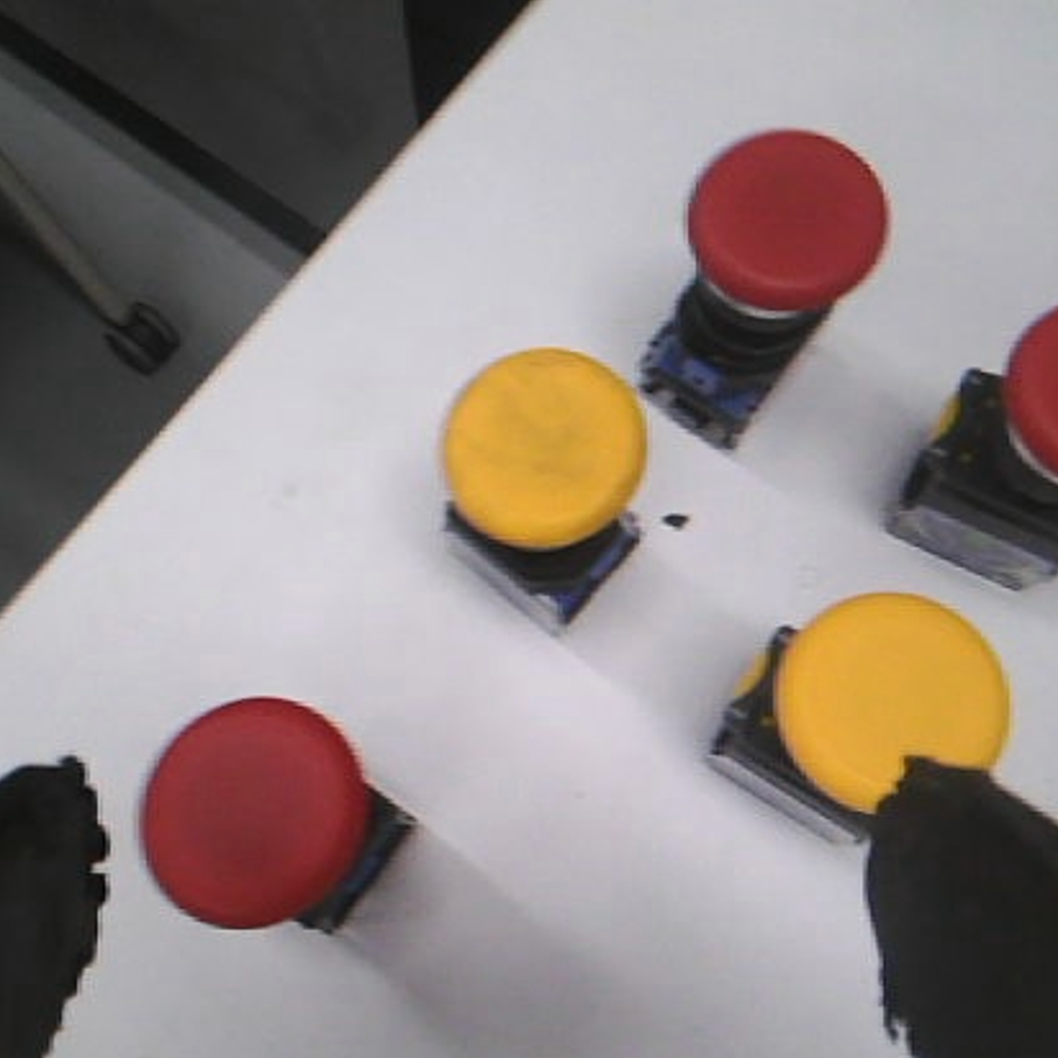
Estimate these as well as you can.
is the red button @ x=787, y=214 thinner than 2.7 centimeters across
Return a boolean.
False
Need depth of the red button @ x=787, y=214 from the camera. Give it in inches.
Approx. 10.3 inches.
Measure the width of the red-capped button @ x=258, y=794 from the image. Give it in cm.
Approx. 4.1 centimeters.
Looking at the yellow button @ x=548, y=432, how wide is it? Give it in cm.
Approx. 4.2 centimeters.
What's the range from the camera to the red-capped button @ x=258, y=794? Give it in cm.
Approx. 22.8 centimeters.
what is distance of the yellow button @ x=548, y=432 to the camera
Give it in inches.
Approx. 10.1 inches.
